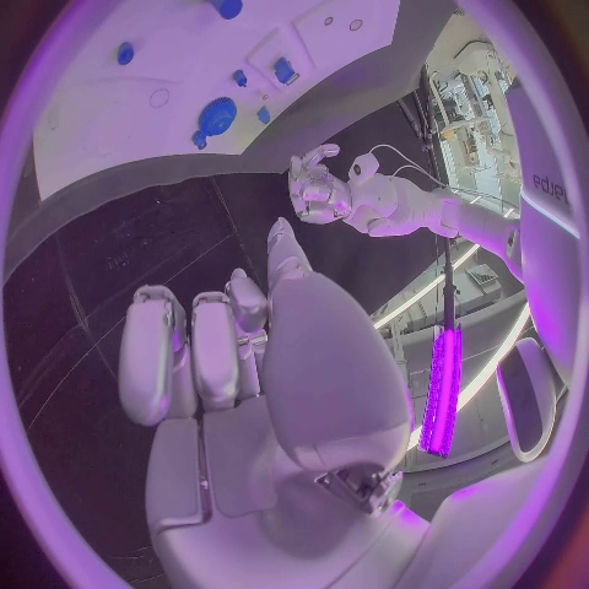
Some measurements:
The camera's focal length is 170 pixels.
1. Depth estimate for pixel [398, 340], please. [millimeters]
It's 2464 millimeters away.
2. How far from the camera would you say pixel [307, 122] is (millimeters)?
The depth is 368 millimeters.
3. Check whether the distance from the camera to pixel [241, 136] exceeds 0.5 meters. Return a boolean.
false
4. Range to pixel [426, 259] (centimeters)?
I'd estimate 117 centimeters.
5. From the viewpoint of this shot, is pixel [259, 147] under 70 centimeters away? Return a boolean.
true
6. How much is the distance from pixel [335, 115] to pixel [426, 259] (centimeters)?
Approximately 135 centimeters.
